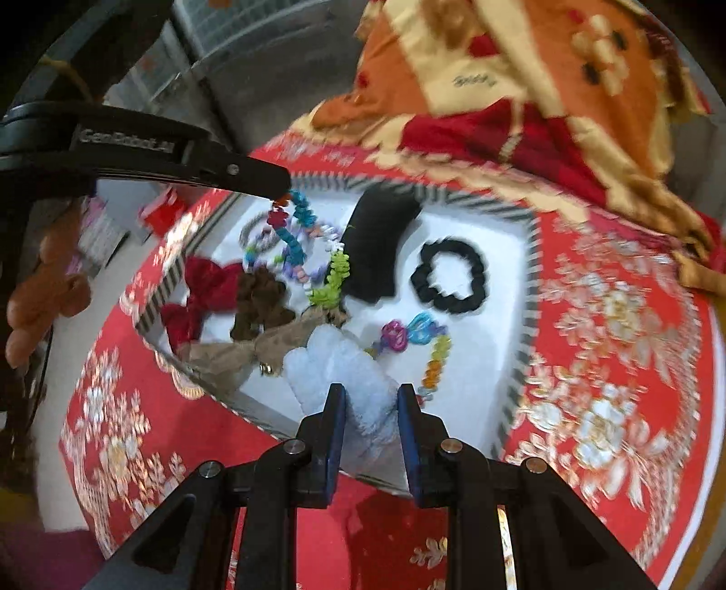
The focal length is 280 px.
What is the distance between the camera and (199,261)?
23.5 centimetres

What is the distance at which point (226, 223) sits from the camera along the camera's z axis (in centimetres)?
29.5

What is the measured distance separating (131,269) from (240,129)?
196.3 centimetres

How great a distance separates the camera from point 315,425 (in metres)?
0.09

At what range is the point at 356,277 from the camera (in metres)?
0.20

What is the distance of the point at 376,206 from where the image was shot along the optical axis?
21.6 cm

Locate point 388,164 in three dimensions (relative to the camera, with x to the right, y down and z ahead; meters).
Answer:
(0.028, -0.193, 0.304)

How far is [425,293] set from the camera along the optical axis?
0.20 m

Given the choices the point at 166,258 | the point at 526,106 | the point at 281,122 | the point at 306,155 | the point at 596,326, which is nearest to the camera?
the point at 596,326

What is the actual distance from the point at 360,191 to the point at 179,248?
0.27 m

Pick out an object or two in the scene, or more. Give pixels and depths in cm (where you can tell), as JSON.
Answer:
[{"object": "multicoloured bead bracelet", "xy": [294, 241]}, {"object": "black scrunchie", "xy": [450, 277], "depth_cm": 21.2}, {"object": "fluffy pale blue scrunchie", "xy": [335, 364], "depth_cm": 12.5}]

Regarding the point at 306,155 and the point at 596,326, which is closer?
the point at 596,326

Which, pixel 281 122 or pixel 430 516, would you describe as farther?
pixel 281 122

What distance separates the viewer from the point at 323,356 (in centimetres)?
12.8

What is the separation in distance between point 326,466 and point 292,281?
191mm

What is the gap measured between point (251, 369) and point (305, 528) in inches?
4.92

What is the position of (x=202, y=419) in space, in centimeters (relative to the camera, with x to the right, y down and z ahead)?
(-13.8, 8.1, 19.6)

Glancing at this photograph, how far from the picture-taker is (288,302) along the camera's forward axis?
8.98 inches
